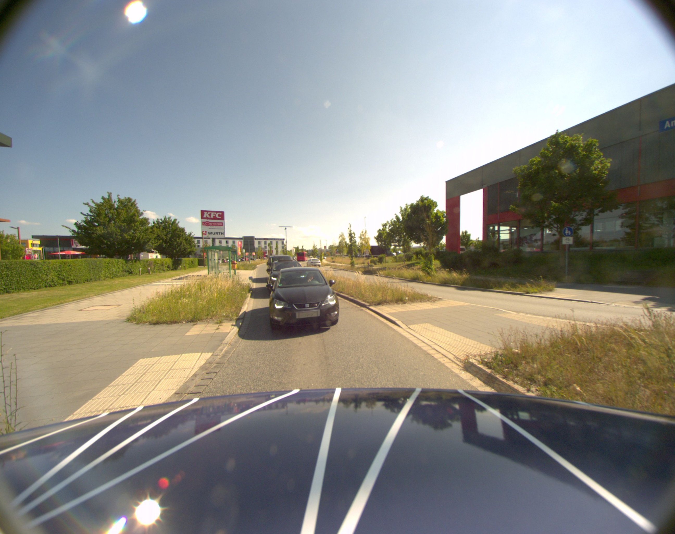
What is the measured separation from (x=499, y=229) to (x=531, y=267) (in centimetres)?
1069

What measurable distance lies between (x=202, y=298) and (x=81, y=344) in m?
4.00

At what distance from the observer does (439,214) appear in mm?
26584

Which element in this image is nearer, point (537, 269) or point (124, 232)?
point (537, 269)

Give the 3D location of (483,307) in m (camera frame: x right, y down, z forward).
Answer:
(4.97, 1.29, 8.15)

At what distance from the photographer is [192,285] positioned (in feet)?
30.5

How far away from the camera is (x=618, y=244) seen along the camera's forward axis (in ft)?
64.4

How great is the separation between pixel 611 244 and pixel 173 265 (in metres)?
43.4

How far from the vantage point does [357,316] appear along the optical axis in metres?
7.26

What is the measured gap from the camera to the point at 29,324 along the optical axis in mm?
6336

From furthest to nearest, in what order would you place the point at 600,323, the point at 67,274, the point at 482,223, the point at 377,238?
the point at 377,238 > the point at 482,223 > the point at 67,274 > the point at 600,323

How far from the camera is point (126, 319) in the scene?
22.9 feet

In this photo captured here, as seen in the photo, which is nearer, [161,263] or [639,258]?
[639,258]

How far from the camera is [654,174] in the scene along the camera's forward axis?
52.7ft

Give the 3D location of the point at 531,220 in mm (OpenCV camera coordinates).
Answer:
(14153, -3609, 17429)

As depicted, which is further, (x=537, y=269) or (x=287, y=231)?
(x=287, y=231)

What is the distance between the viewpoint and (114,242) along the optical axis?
18.2 meters

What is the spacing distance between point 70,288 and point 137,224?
7.61m

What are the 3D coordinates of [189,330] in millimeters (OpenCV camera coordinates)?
(-3738, 1526, 5946)

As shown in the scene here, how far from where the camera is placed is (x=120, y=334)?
5.63m

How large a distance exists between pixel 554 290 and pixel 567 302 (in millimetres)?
2675

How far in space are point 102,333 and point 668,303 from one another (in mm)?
17164

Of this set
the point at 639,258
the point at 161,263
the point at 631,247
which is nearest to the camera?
the point at 639,258
